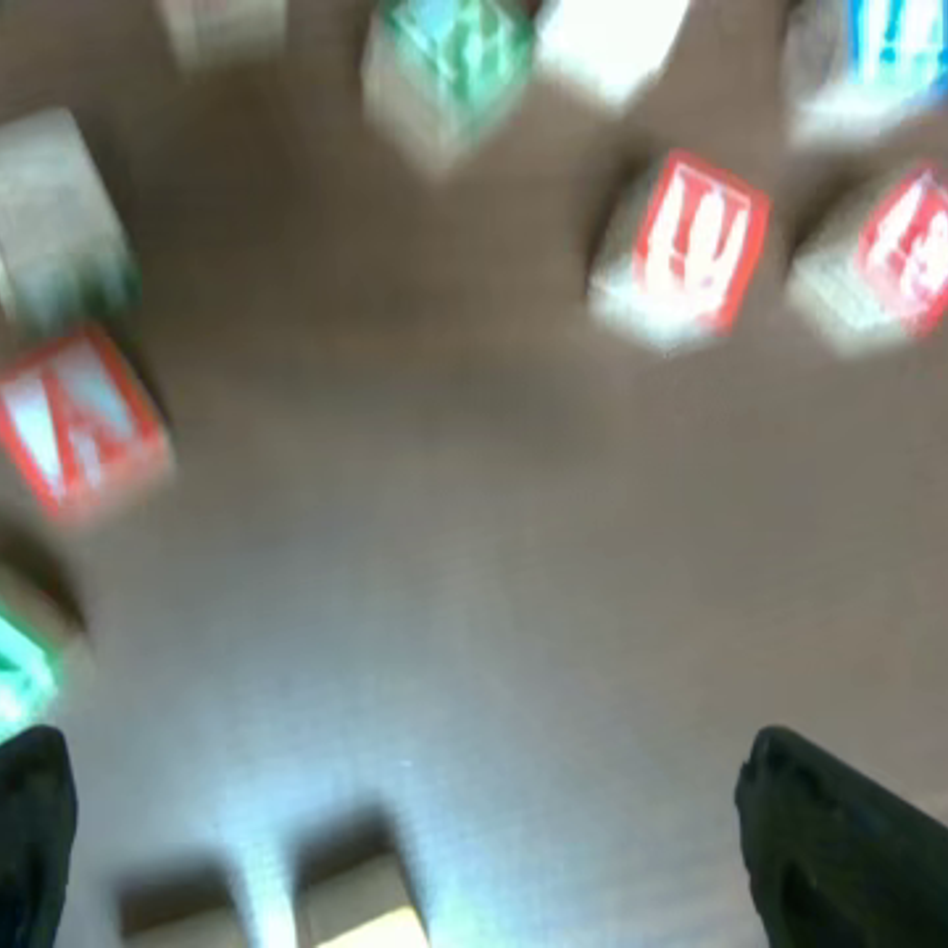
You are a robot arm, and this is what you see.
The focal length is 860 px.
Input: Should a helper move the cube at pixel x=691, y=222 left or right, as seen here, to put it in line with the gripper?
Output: left
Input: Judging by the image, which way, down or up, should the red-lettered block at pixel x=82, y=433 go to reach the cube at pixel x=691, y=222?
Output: up
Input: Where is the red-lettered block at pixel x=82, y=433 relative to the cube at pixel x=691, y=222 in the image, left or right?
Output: left
